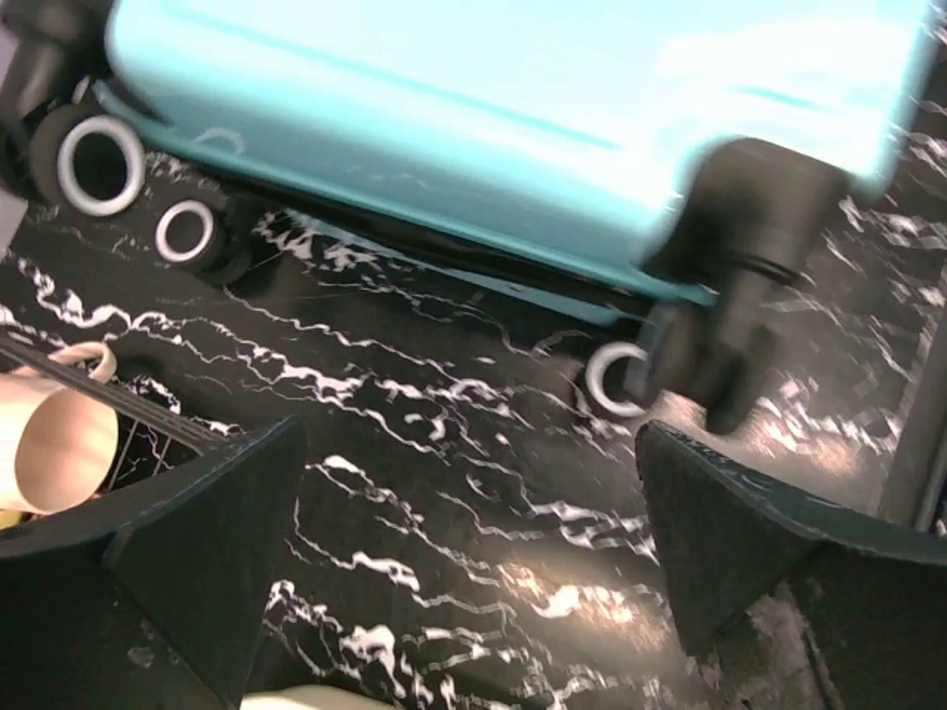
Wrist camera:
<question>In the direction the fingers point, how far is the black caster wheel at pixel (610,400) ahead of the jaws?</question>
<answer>About 0.146 m, forward only.</answer>
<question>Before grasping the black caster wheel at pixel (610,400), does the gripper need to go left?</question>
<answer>No</answer>
